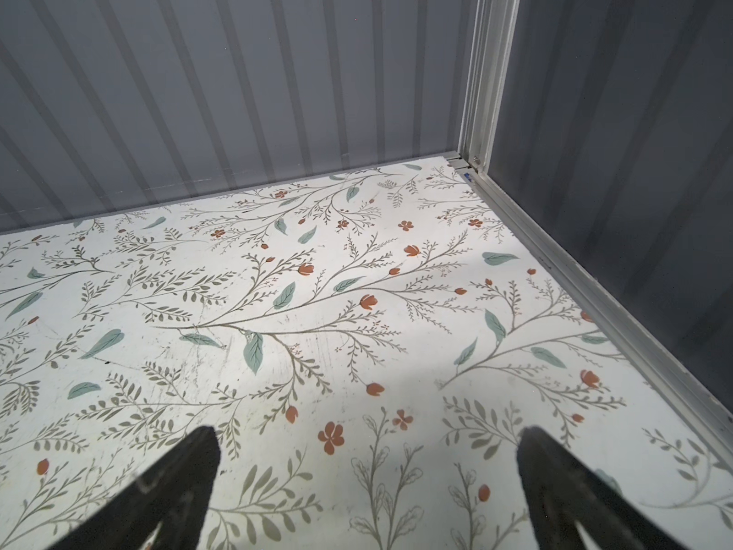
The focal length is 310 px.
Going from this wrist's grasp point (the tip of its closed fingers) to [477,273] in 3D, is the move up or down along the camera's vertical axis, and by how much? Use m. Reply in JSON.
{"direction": "up", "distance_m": 0.050}

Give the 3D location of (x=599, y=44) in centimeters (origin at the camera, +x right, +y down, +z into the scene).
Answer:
(20.6, -19.1, 26.6)

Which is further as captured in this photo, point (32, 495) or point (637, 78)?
point (637, 78)

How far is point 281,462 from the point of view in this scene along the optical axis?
189 millimetres

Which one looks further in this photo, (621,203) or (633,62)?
(621,203)

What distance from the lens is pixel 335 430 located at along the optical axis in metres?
0.20

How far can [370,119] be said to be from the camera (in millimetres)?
438

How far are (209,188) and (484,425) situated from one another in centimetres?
44.9

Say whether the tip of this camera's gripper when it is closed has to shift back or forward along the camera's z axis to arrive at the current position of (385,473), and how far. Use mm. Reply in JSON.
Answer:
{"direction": "forward", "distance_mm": 86}

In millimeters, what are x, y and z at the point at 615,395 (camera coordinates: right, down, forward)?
(161, 73, 200)

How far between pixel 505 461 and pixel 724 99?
0.26 metres

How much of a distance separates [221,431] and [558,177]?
39.1 cm

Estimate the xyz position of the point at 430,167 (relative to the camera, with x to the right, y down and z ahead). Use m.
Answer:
(0.089, -0.141, 0.425)

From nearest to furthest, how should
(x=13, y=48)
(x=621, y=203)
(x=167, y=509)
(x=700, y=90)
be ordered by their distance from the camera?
(x=167, y=509) < (x=700, y=90) < (x=621, y=203) < (x=13, y=48)

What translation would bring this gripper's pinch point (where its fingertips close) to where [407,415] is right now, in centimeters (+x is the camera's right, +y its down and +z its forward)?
(2.7, 3.7, 10.7)

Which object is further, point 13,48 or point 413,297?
point 13,48

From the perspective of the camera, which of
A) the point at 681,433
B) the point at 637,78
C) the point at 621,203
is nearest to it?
the point at 681,433

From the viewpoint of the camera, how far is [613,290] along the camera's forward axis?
29.7 cm

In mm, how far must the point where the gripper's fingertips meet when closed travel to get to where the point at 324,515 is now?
107

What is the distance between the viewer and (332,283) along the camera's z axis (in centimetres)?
28.8

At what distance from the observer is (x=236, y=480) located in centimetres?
18.5

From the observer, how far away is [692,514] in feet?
0.52

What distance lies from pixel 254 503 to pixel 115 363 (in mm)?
161

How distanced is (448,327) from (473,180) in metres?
0.26

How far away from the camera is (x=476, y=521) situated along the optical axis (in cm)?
16.3

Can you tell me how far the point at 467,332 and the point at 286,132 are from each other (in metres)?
0.35

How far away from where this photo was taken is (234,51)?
0.35 metres
